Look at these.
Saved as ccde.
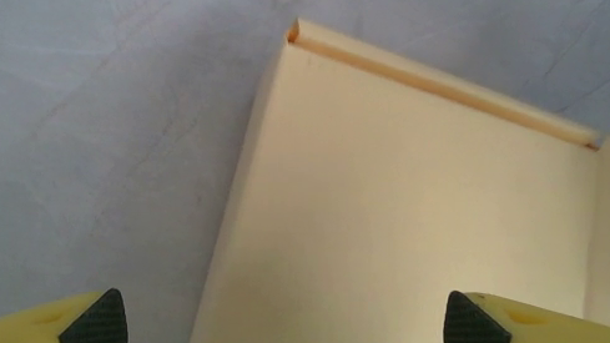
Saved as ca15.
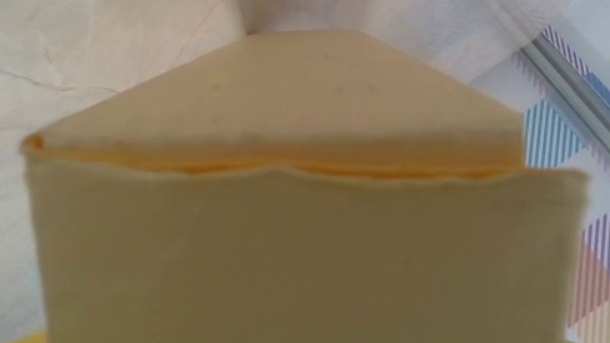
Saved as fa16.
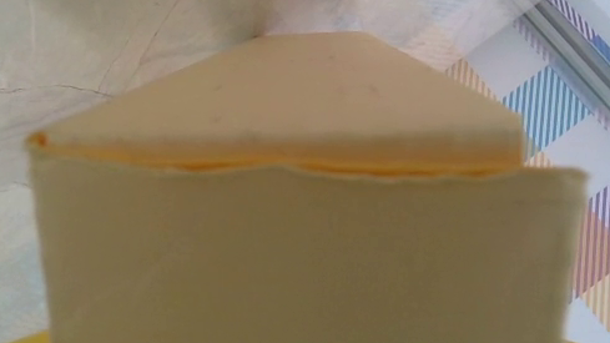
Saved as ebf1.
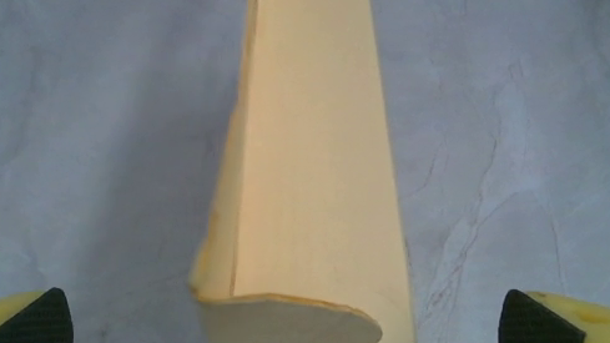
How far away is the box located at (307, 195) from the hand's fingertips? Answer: 32 mm
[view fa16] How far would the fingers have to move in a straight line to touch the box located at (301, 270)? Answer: 48 mm
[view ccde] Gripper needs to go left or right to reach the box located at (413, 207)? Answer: right
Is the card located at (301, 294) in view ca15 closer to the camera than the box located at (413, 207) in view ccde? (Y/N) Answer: Y
